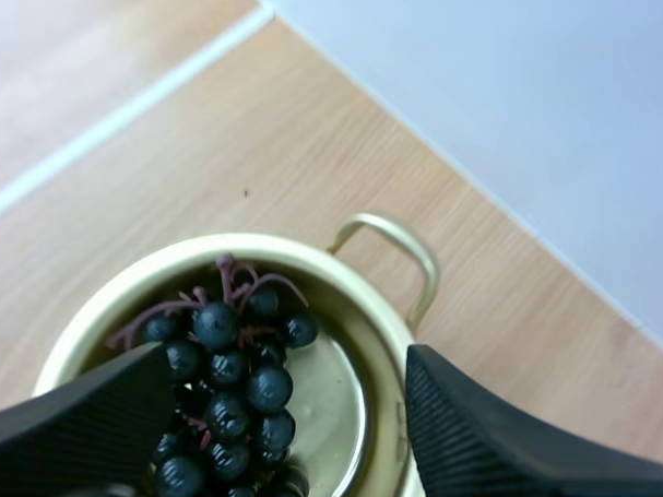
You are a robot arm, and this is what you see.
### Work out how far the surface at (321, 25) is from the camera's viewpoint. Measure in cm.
29.9 centimetres

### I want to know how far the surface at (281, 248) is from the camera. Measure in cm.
19.7 centimetres

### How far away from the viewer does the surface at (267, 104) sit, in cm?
30.6 centimetres

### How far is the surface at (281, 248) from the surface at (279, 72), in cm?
17.8 centimetres

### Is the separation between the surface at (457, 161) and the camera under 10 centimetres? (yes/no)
No

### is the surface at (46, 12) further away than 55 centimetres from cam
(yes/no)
No

